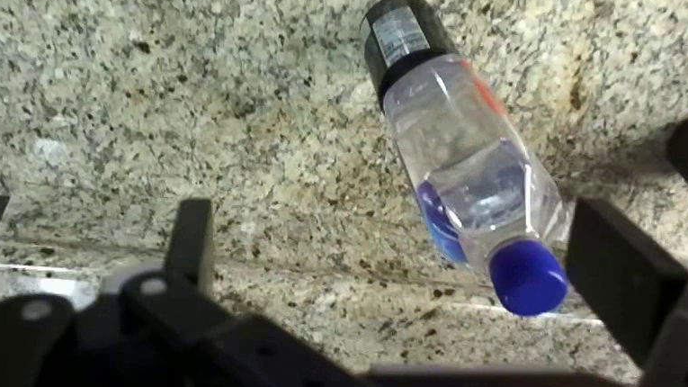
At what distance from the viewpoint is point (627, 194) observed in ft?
2.27

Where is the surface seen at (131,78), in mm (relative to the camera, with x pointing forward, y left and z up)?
(540, 180, 97)

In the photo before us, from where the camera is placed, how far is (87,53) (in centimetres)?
51.9

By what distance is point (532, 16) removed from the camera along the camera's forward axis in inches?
21.80

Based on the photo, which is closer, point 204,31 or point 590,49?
point 204,31

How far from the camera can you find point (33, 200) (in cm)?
57.8

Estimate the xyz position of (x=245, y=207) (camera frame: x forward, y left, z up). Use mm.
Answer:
(638, 97, -14)

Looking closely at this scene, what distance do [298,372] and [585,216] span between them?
0.10m

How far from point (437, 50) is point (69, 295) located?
343 millimetres

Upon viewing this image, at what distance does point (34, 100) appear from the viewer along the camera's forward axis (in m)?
0.54

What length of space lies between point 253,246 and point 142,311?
1.622ft

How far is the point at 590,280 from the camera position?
16.0 centimetres

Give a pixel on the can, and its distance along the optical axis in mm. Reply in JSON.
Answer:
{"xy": [402, 39], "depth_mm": 459}

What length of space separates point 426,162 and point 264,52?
23.6 centimetres

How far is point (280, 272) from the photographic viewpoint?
57.3 cm

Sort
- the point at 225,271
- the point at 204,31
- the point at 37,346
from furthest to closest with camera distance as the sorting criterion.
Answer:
the point at 225,271 → the point at 204,31 → the point at 37,346

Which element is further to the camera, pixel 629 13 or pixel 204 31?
pixel 629 13

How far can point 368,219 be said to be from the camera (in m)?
0.67

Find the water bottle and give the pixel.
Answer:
(467, 149)
